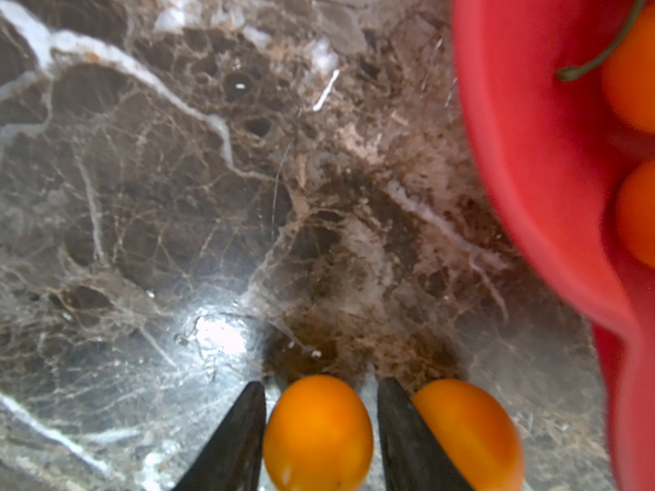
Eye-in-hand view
The loose orange fruit at pixel (x=318, y=434) — depth? Use cm. Answer in JSON.
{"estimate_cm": 7.7}

